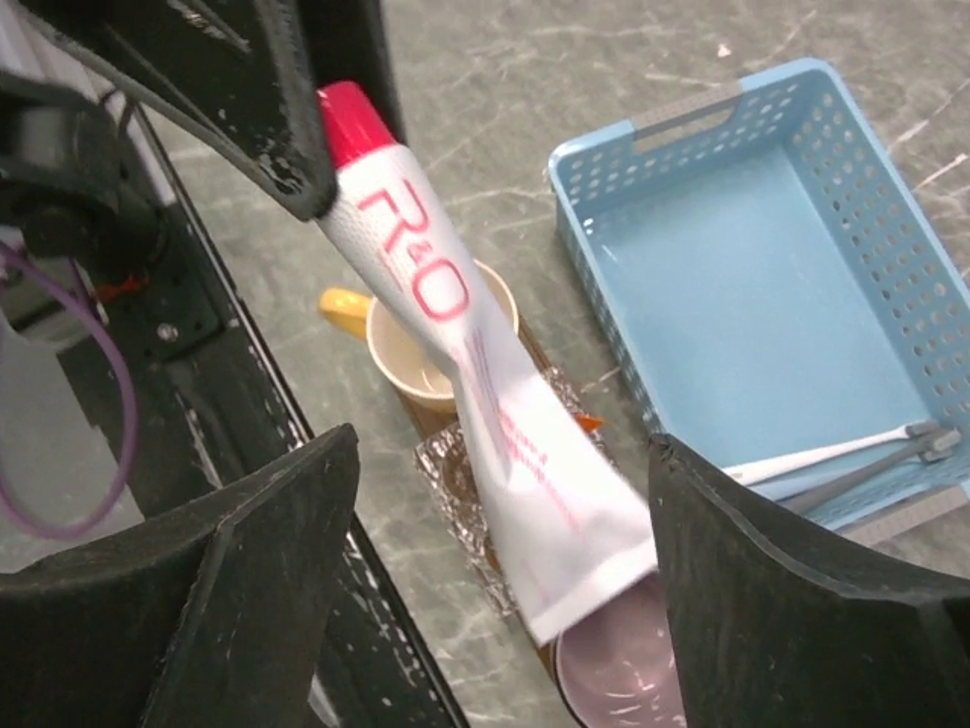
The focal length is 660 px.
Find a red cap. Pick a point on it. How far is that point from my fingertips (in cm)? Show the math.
Where the fingertips would meet: pixel (498, 443), depth ~ 14.9 cm
Red cap: pixel (358, 135), depth ~ 16.0 cm
Forward = object depth - fingertip depth = 16.0 - 14.9 = 1.1 cm
Right of the fingertips ~ -3.5 cm
Down from the fingertips ~ -7.4 cm
Distance = sqrt(forward**2 + right**2 + down**2) = sqrt(1.1**2 + (-3.5)**2 + (-7.4)**2) = 8.3 cm
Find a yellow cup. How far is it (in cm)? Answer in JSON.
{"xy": [353, 311], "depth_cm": 36.1}
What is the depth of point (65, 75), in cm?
53.6
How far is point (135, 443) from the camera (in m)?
0.458
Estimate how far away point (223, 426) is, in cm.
46.5
